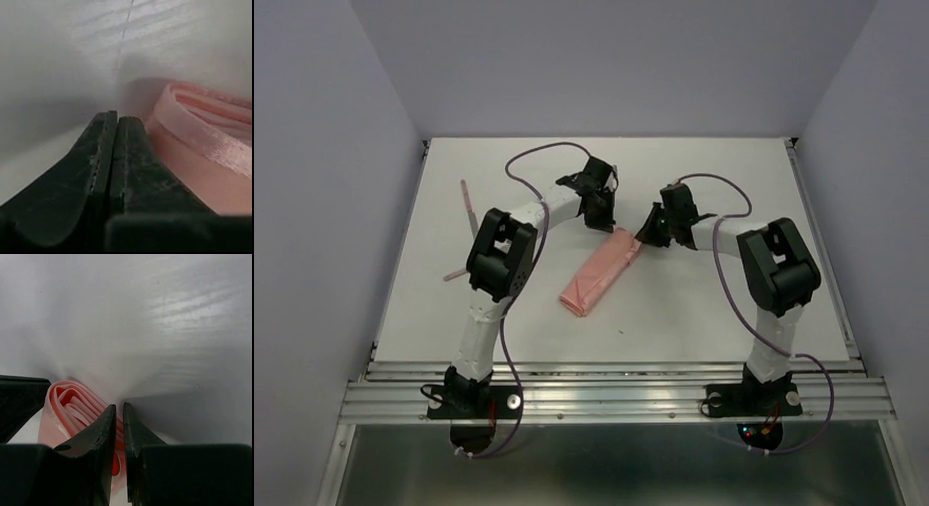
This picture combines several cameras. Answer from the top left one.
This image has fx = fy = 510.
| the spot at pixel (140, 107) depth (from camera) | 16.3cm. |
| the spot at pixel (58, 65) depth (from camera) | 14.7cm. |
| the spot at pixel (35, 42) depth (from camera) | 14.1cm. |
